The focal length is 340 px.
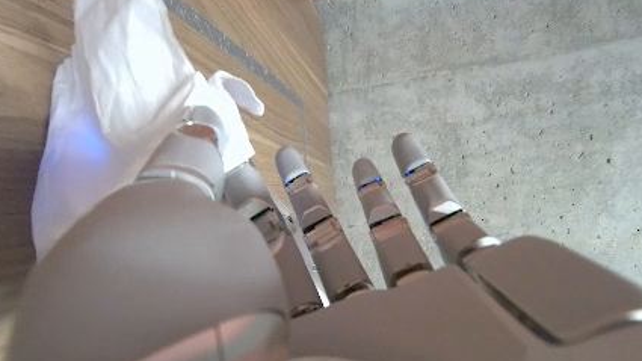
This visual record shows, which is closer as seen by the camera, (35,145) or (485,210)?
(35,145)

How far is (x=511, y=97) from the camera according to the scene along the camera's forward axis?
753 millimetres

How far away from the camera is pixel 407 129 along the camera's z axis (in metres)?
0.80

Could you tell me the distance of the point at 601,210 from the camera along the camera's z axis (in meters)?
0.70

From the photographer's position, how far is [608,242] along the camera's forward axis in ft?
2.27

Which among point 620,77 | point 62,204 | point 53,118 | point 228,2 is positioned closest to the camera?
point 62,204

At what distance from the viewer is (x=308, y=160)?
63.9 centimetres

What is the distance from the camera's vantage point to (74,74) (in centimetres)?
17.9

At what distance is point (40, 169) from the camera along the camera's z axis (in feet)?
0.55

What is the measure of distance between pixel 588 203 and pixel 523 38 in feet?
1.15

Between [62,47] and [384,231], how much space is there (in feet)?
0.66

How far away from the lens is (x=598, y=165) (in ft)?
2.31

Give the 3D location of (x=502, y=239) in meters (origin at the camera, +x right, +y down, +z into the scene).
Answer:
(0.403, 0.123, 0.739)

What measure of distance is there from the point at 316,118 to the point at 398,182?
0.24 m

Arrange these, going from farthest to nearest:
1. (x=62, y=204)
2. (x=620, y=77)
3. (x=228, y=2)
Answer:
(x=620, y=77), (x=228, y=2), (x=62, y=204)

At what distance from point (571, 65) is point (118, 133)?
0.86 metres

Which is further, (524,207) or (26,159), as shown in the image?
(524,207)

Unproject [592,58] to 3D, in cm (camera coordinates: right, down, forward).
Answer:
(56.0, -22.7, 71.8)

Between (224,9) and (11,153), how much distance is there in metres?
0.27

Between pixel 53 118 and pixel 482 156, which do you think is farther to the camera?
pixel 482 156

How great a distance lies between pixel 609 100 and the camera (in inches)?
27.82

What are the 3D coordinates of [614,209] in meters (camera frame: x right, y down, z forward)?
(0.605, 0.058, 0.692)

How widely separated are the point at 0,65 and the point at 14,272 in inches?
3.50
